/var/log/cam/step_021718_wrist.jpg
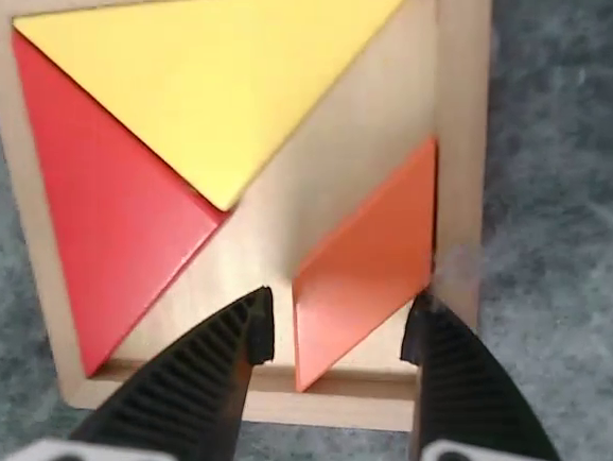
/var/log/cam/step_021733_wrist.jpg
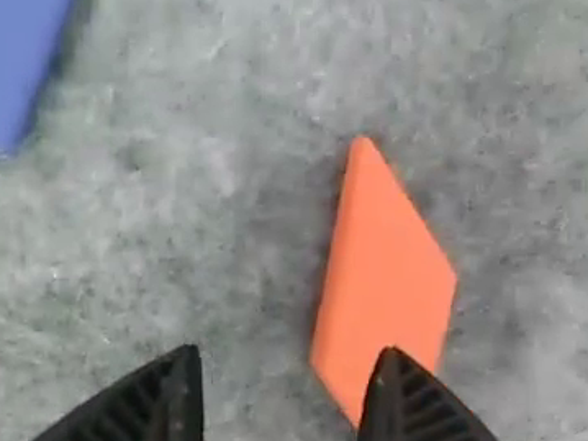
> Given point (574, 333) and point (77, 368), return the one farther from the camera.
Farther: point (574, 333)
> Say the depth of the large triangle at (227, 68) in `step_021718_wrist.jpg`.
Roughly 125 millimeters.
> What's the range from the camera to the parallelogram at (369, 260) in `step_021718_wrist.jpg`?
130 millimeters or so.
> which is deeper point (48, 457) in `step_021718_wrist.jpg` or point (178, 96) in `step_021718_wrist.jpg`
Point (178, 96) in `step_021718_wrist.jpg`, I'd say.
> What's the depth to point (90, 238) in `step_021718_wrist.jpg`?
It's about 148 millimeters away.
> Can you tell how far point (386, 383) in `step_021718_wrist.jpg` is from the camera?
I'd estimate 145 millimeters.
